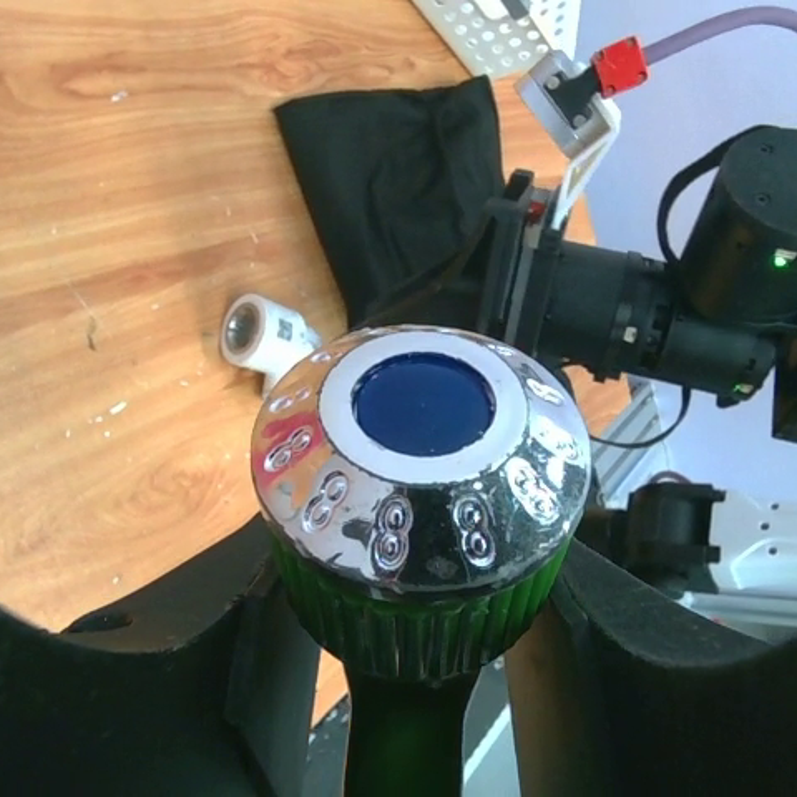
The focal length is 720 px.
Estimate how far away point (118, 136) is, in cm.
34.2
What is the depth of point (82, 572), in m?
0.313
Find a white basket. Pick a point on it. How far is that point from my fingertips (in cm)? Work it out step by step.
Where the fingertips would meet: pixel (411, 495), depth: about 14.9 cm
White basket: pixel (497, 42), depth: about 55.1 cm
Ahead = object depth - fingertip depth = 55.1 - 14.9 = 40.2 cm
Right of the fingertips: about 6.4 cm
Down from the fingertips: about -29.9 cm
Total distance = sqrt(ahead^2 + right^2 + down^2) = sqrt(40.2^2 + 6.4^2 + (-29.9)^2) = 50.5 cm
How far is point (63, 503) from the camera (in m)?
0.309
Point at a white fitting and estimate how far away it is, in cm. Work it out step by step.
Position in the image: (268, 336)
Edges: (236, 365), (292, 309)
Apparent size = sqrt((292 - 236)^2 + (365 - 309)^2) = 79 px
Actual size: about 4.0 cm
Depth = focal length * actual size / apparent size = 720 * 4.0 / 79 = 36.5 cm
